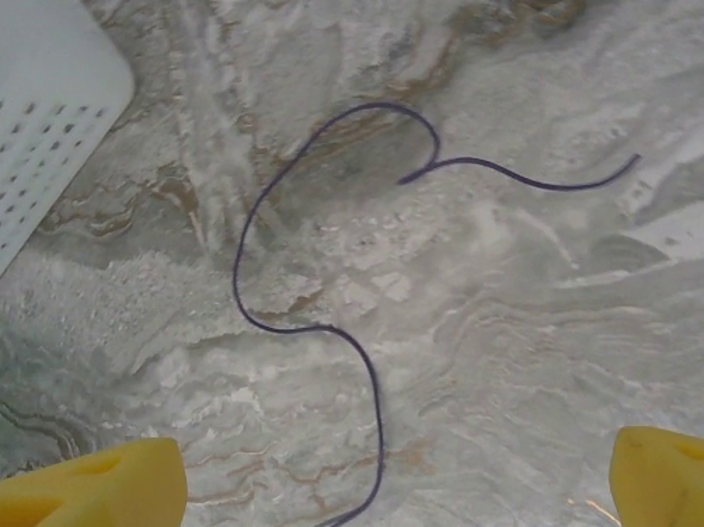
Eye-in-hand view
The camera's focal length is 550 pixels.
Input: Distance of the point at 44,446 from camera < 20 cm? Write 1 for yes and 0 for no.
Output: 0
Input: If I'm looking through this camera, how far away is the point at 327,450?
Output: Roughly 24.0 cm
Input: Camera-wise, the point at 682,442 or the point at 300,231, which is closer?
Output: The point at 682,442
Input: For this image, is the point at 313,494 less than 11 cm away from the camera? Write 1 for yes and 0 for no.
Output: 0
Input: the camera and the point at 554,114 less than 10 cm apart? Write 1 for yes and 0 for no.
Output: 0
